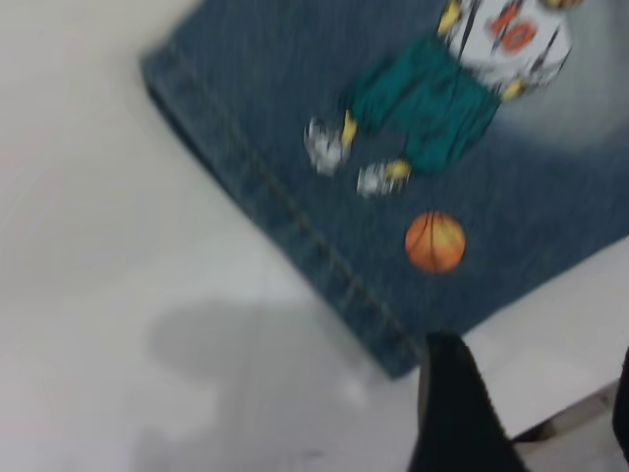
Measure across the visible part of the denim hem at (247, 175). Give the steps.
Actual size ≈ 17.5 cm
Opposite edges: (151, 54), (405, 374)
Apparent size = √((405 - 151)² + (374 - 54)²) = 409 px
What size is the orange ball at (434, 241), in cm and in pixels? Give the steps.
Actual size ≈ 2.8 cm
Opposite edges: (406, 232), (464, 252)
Apparent size = √((464 - 406)² + (252 - 232)²) = 61 px
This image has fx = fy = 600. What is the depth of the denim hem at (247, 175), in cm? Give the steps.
Distance from the camera = focal length × actual size / apparent size = 600 × 17.5 / 409 = 25.7 cm
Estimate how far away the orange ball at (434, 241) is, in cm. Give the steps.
Distance from the camera = focal length × actual size / apparent size = 600 × 2.8 / 61 = 27.5 cm
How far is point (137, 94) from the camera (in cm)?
27.3
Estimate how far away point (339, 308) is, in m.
0.267
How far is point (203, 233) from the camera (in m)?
0.270
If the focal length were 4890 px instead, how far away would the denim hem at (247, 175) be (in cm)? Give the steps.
Distance from the camera = focal length × actual size / apparent size = 4890 × 17.5 / 409 = 209.2 cm
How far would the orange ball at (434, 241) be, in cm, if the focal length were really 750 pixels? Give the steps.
Distance from the camera = focal length × actual size / apparent size = 750 × 2.8 / 61 = 34.4 cm
